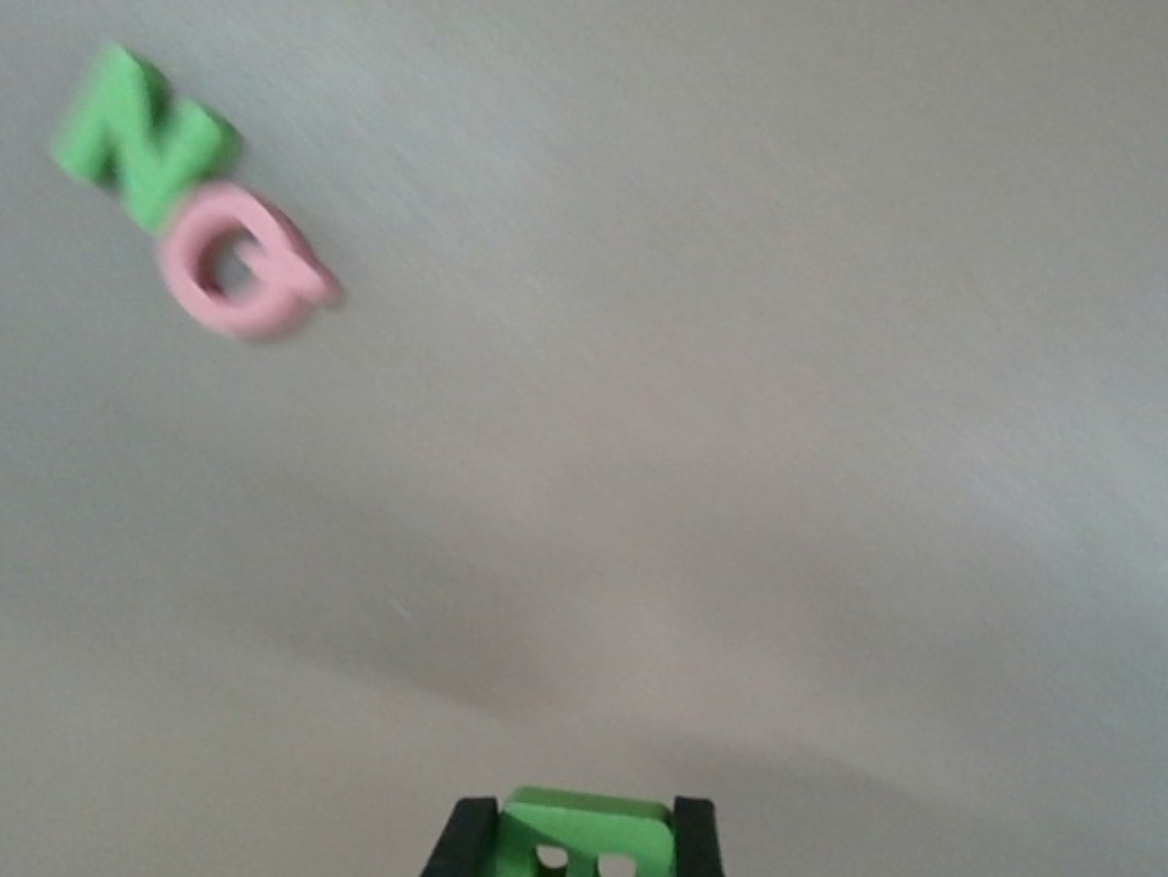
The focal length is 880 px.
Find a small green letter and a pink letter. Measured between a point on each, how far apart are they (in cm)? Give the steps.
Small green letter: at (125, 136), depth ≈ 20.1 cm
Pink letter: at (219, 213), depth ≈ 20.3 cm
Offset in the image plane ≈ 2.8 cm
Depth offset = 20.3 - 20.1 = 0.2 cm
Straight-line distance = sqrt(offset in the image plane^2 + depth offset^2) = sqrt(2.8^2 + 0.2^2) = 2.8 cm
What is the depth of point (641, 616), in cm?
22.4
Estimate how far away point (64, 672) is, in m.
0.238
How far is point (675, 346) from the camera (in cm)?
20.9
